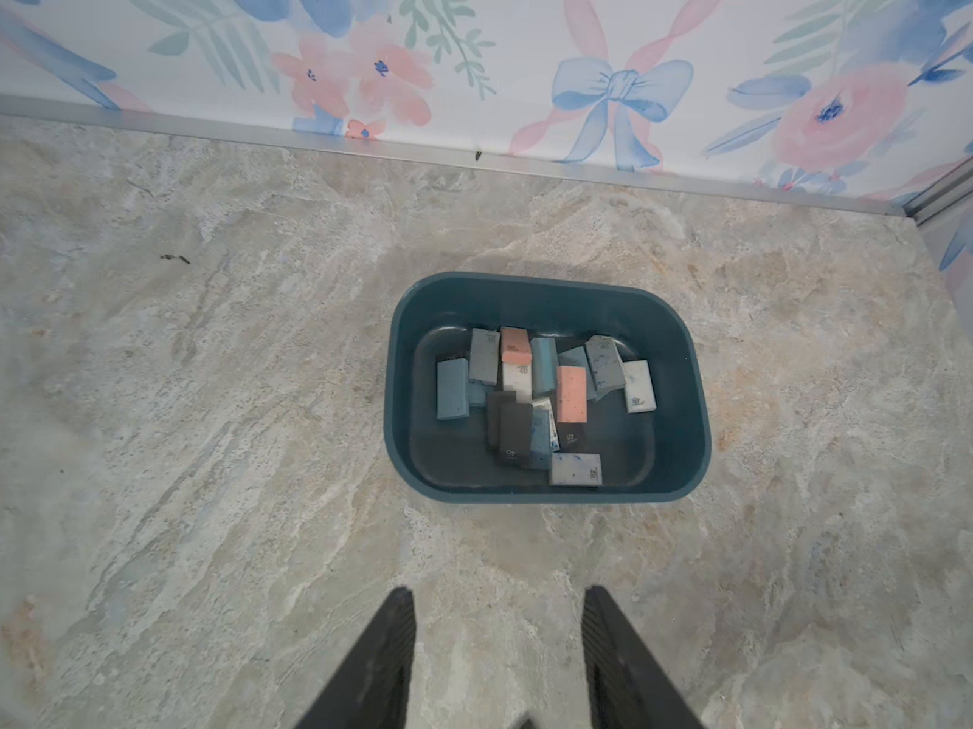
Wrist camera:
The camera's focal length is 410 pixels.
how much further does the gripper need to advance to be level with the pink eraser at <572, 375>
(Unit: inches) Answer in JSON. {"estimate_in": 9.4}
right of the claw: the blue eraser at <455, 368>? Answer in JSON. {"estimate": false}
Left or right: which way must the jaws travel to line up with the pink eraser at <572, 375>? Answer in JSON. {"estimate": "right"}
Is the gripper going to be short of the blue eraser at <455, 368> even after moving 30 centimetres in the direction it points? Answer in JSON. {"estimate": false}
